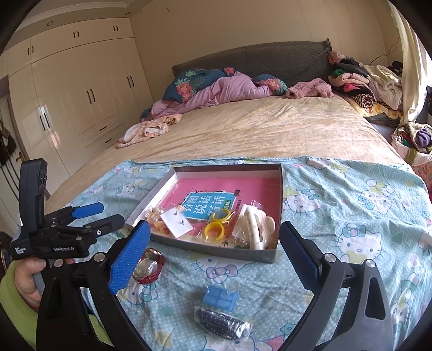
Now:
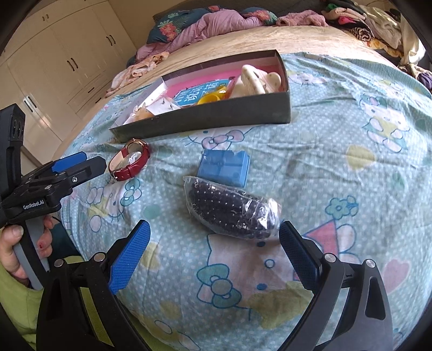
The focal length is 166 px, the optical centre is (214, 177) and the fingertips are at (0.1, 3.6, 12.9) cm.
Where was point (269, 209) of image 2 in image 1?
[244, 328]
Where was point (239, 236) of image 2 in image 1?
[224, 338]
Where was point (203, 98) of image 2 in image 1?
[210, 225]
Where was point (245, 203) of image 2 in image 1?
[230, 325]
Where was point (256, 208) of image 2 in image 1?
[236, 328]
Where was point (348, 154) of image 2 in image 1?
[308, 294]
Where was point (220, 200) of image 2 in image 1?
[215, 321]
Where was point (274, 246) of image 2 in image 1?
[245, 344]
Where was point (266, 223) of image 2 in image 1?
[240, 335]
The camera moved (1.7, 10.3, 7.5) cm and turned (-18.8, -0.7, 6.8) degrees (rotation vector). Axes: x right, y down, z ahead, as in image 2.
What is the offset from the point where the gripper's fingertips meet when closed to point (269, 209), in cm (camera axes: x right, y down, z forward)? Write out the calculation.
Match in image 1: (244, 328)
Lens distortion: too large to triangulate
Depth by eye: about 11.5 cm
Right of the camera: about 4.0 cm
Down from the camera: about 2.3 cm
From the fingertips = (right, down, depth) - fingertips = (4.0, 2.3, 11.5) - (0.1, 3.6, 12.9) = (3.9, -1.3, -1.4) cm
If I closed now, would that point be between the fingertips? maybe
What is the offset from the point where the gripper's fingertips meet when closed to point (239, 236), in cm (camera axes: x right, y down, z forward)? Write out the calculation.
Match in image 1: (224, 338)
Lens distortion: too large to triangulate
Depth by eye: about 11.2 cm
Right of the camera: about 1.8 cm
Down from the camera: about 4.2 cm
From the fingertips = (right, down, depth) - fingertips = (1.8, 4.2, 11.2) - (0.1, 3.6, 12.9) = (1.7, 0.6, -1.7) cm
If I closed now, would that point be between the fingertips? yes
